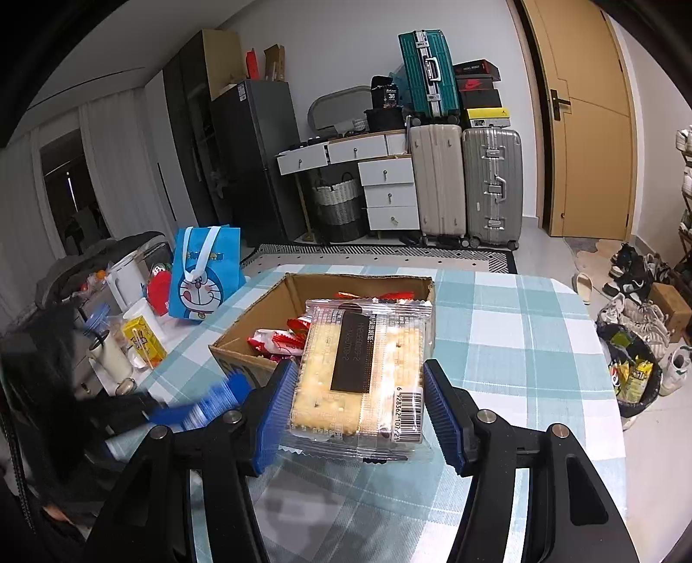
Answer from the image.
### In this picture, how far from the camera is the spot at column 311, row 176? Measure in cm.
~208.0 cm

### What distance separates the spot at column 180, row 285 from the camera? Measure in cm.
~63.7 cm

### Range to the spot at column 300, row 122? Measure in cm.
~207.1 cm

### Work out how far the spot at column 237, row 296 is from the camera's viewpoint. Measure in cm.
~59.4 cm

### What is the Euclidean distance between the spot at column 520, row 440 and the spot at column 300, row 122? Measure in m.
~2.714 m

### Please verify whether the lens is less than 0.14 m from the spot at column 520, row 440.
yes

